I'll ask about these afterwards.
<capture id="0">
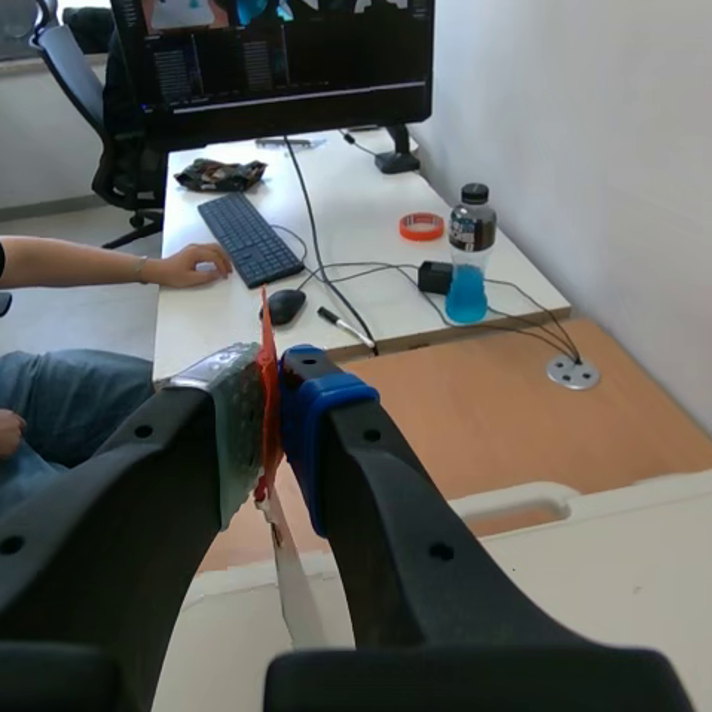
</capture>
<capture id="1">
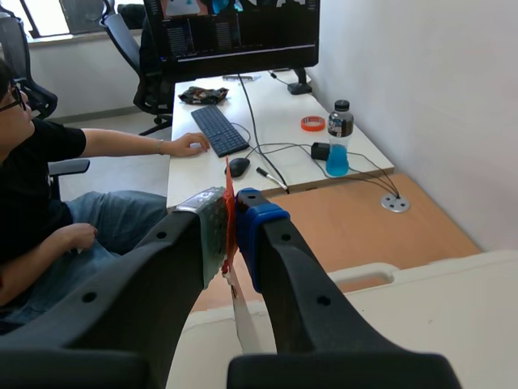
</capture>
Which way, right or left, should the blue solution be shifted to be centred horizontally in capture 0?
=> left
